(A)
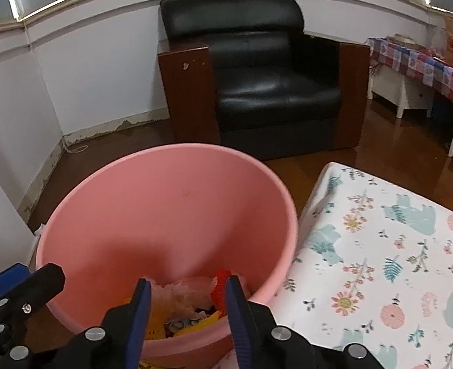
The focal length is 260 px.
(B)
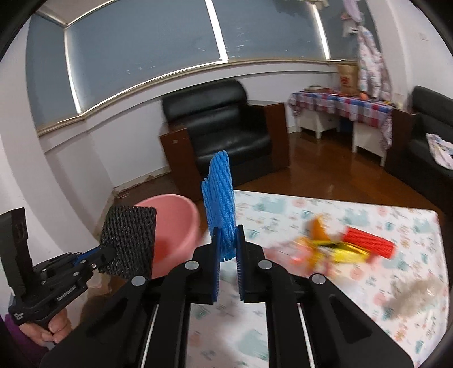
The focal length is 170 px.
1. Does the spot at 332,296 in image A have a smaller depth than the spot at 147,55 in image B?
yes
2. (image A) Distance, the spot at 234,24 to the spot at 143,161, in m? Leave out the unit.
1.270
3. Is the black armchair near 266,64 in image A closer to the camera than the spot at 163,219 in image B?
no
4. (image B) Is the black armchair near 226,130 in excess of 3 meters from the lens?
no
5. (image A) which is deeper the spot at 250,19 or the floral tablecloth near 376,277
spot at 250,19
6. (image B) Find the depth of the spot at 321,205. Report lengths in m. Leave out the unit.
0.301
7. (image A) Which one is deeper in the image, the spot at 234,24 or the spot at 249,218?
spot at 234,24
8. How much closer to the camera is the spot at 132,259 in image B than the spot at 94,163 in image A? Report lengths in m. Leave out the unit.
1.171
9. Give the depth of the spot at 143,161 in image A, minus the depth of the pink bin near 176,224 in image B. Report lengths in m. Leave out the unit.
-0.154
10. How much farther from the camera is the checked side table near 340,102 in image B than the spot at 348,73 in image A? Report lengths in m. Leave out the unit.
0.269
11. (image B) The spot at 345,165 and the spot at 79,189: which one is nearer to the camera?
spot at 79,189
